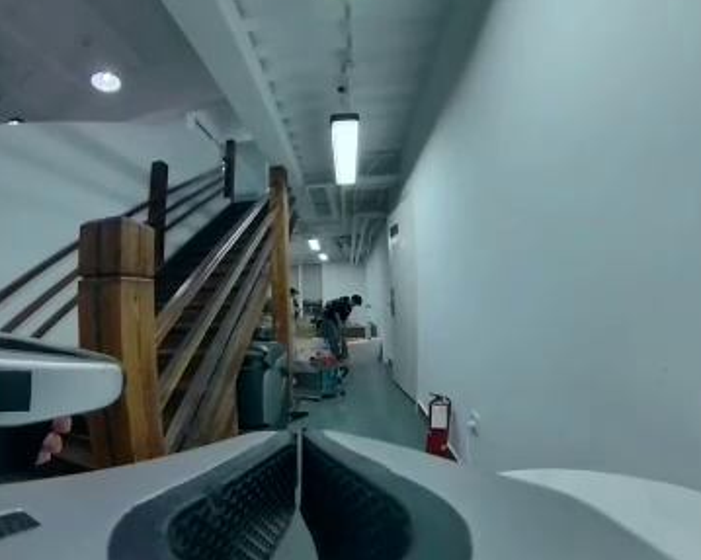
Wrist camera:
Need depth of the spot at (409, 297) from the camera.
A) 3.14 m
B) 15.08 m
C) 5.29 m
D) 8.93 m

A) 3.14 m

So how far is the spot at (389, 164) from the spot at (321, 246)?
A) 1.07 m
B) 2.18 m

B) 2.18 m

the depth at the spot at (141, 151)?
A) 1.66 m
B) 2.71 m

B) 2.71 m

